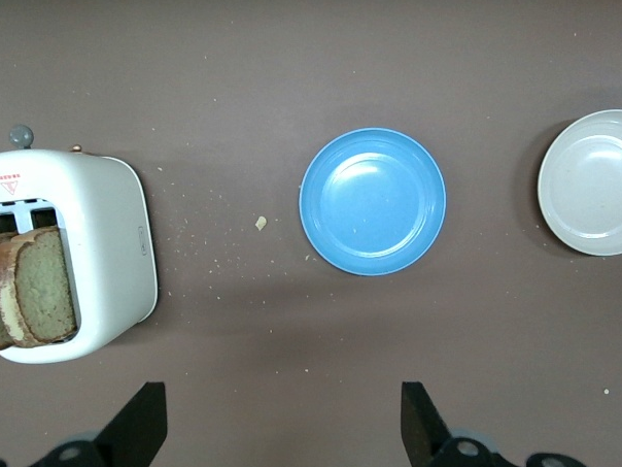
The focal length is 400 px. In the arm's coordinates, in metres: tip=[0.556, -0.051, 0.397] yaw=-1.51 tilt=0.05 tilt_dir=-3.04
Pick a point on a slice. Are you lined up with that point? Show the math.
Slice: at (33, 294)
Going straight down, the gripper lands at: (302, 245)
Error right in the picture ~ -0.241 m
Error up in the picture ~ -0.009 m
Picture right, in the arm's axes = (cos(yaw), sin(yaw)) = (cos(-1.51), sin(-1.51)) = (0.061, -0.998)
Picture up, in the arm's axes = (-sin(yaw), cos(yaw)) = (0.998, 0.061)
Move = error right * picture right + error up * picture up = -0.241 * (0.061, -0.998) + (-0.009) * (0.998, 0.061) = (-0.024, 0.240) m
Goal = tip + move = (0.556, -0.051) + (-0.024, 0.240) = (0.532, 0.189) m
Length of the move = sqrt((-0.024)**2 + 0.240**2) = 0.241 m
Lined up (within 0.02 m)? 0.241 >= 0.02, so no
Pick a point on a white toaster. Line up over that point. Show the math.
White toaster: at (88, 194)
Going straight down, the gripper lands at: (302, 245)
Error right in the picture ~ -0.219 m
Error up in the picture ~ 0.078 m
Picture right, in the arm's axes = (cos(yaw), sin(yaw)) = (cos(-1.51), sin(-1.51)) = (0.061, -0.998)
Picture up, in the arm's axes = (-sin(yaw), cos(yaw)) = (0.998, 0.061)
Move = error right * picture right + error up * picture up = -0.219 * (0.061, -0.998) + 0.078 * (0.998, 0.061) = (0.064, 0.223) m
Goal = tip + move = (0.556, -0.051) + (0.064, 0.223) = (0.620, 0.172) m
Length of the move = sqrt(0.064**2 + 0.223**2) = 0.232 m
Lined up to begin with (within 0.02 m)? 0.232 >= 0.02, so no
